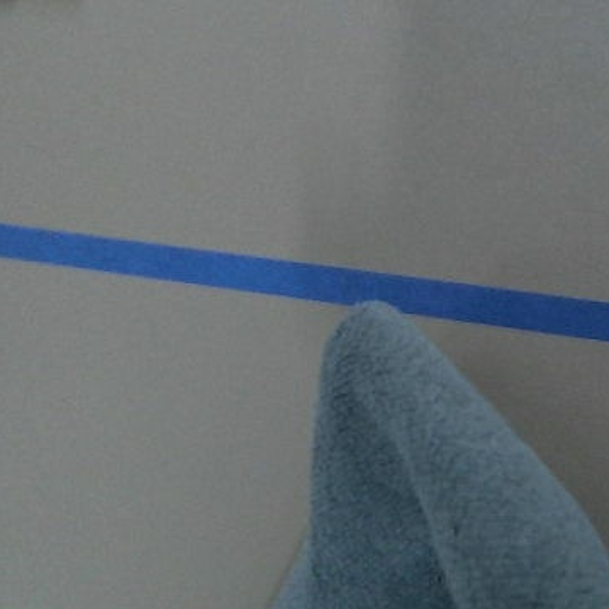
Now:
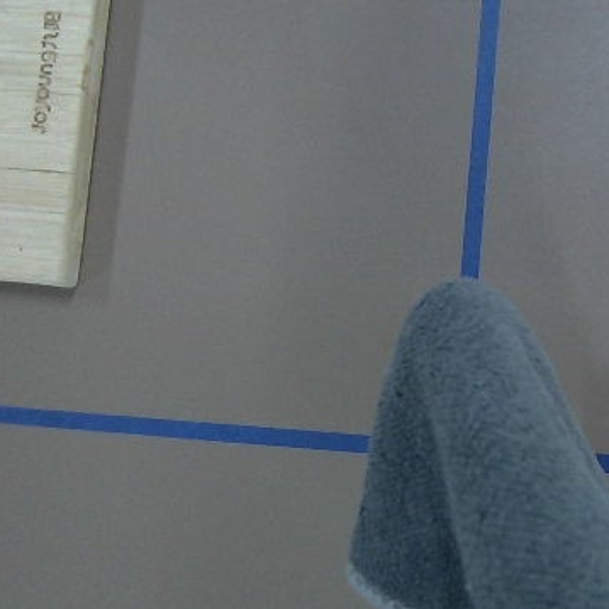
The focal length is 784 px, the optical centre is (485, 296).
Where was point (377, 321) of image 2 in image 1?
out of view
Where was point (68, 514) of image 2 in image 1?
[20, 418]
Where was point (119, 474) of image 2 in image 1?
[107, 349]
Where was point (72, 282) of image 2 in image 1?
out of view
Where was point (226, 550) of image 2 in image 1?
[308, 511]
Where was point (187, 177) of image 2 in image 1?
out of view
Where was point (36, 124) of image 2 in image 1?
out of view
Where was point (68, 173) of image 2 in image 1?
out of view
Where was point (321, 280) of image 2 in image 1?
out of view
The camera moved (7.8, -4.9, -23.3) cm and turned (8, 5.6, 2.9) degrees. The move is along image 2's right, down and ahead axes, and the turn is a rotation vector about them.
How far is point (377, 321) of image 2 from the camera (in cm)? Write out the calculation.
In image 1: out of view, so can't triangulate
Depth by eye ≈ 43.3 cm
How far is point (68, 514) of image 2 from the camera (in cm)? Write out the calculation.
In image 1: (20, 418)
Lens distortion: small
Corrected for the turn = (20, 418) rotated by (-8, -5.6, -2.9) degrees = (-99, 574)
Disparity in x = -99 - 68 = -167 px
Pixels from centre = -99 - 485 = -584 px
Depth = (focal length × move right - pixels from centre × move ahead) / disparity = (784 × 7.8 - (-584) × (-23.3)) / (-167) = (6115.2 - 13607.2) / (-167) = -7492 / (-167) = 44.9 cm
